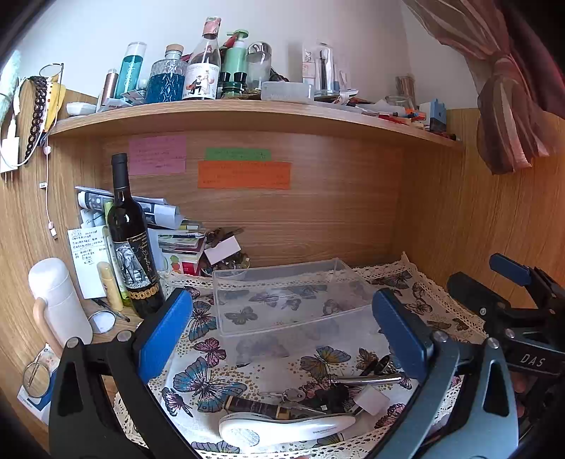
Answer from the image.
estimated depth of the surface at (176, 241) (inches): 14.3
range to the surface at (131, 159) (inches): 15.5
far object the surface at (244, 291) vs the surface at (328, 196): surface at (328, 196)
